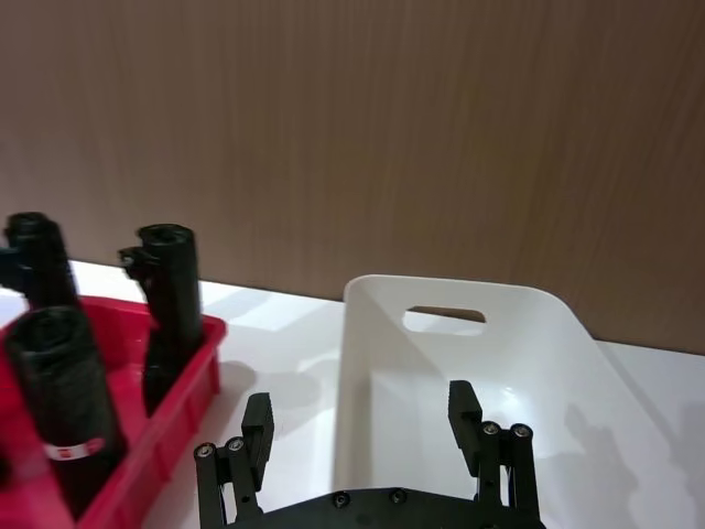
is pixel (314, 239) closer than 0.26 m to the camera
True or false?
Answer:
false
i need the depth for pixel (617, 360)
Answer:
It's about 49.6 cm away.
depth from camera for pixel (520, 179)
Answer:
It's roughly 45.1 cm from the lens.
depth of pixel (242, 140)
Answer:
Roughly 48.1 cm.
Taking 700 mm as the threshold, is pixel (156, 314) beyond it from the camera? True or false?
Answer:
false
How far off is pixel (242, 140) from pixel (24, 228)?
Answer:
The distance is about 22.7 cm.
